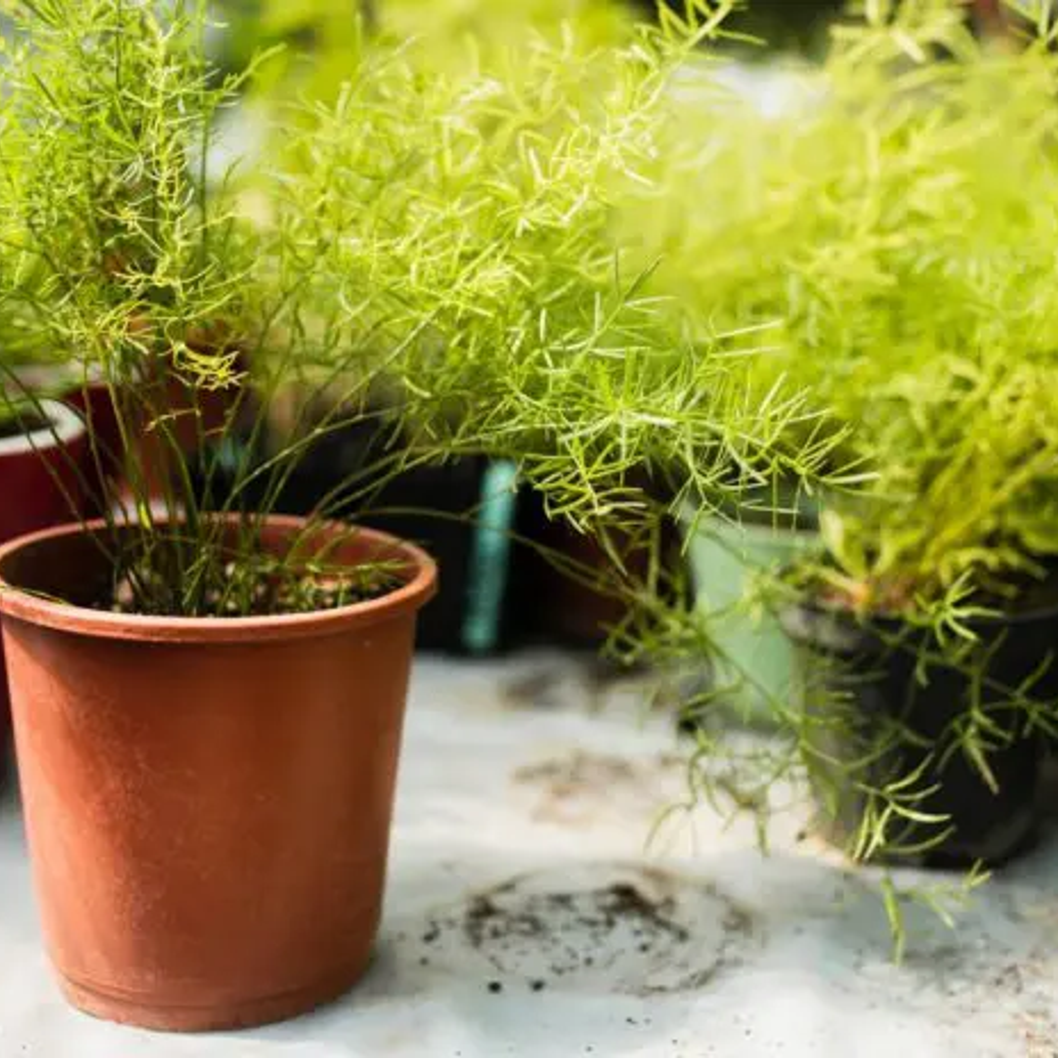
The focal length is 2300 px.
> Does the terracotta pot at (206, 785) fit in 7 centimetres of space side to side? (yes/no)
no
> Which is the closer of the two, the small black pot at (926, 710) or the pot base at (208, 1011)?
the pot base
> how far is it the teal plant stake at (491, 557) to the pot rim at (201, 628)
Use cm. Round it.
36 centimetres
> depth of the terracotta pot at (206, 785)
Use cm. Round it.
66 centimetres
